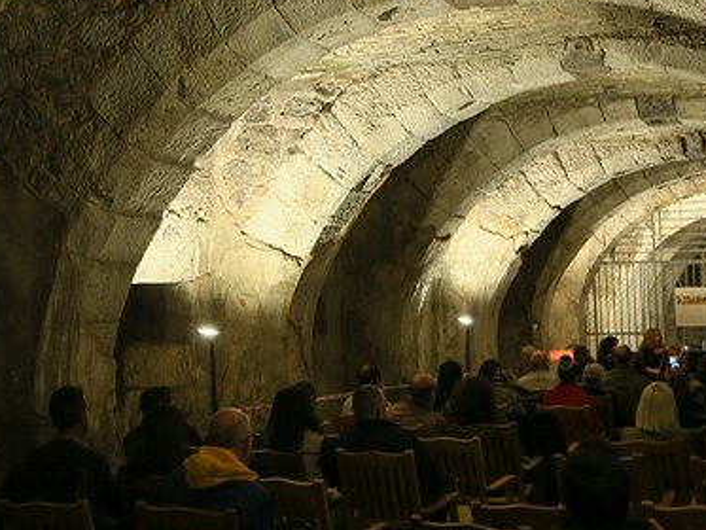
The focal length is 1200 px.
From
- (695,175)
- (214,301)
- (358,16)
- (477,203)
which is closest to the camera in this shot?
(358,16)

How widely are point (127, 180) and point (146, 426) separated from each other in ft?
5.70

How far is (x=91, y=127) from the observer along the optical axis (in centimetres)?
569

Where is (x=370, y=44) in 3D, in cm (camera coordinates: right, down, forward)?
(10, -131, 703)

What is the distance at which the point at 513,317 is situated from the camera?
14.9 m

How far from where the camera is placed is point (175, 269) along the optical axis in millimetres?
7535

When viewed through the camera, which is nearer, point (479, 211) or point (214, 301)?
point (214, 301)

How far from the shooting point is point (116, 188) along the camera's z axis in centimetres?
572

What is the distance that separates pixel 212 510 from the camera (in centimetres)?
337

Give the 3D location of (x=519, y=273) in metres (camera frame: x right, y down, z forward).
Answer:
(2.03, 0.09, 14.83)

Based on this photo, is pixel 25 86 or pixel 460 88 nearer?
pixel 25 86

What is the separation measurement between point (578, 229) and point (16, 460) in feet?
32.0

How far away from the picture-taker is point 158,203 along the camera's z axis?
6.05 metres

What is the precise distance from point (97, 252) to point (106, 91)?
79 centimetres

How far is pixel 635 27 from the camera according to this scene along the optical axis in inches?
269

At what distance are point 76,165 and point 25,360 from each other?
96cm

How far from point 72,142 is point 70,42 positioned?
49 cm

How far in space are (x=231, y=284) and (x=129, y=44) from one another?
2.48 m

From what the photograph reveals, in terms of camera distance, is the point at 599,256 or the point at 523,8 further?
the point at 599,256

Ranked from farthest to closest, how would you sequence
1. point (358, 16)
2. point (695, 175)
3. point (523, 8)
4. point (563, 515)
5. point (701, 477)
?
point (695, 175)
point (523, 8)
point (358, 16)
point (701, 477)
point (563, 515)

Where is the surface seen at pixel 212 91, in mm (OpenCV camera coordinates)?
(-662, -818, 5589)

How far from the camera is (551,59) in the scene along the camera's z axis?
24.3 ft

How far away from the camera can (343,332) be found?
10281 millimetres
